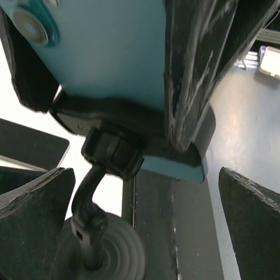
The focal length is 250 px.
left shift needed to align gripper with the teal phone at (101, 52)? Write 1 for yes and 0 for no. 1
What is the current distance between the fingertips and the black phone stand at (91, 204)? Roughly is fine. 4 cm
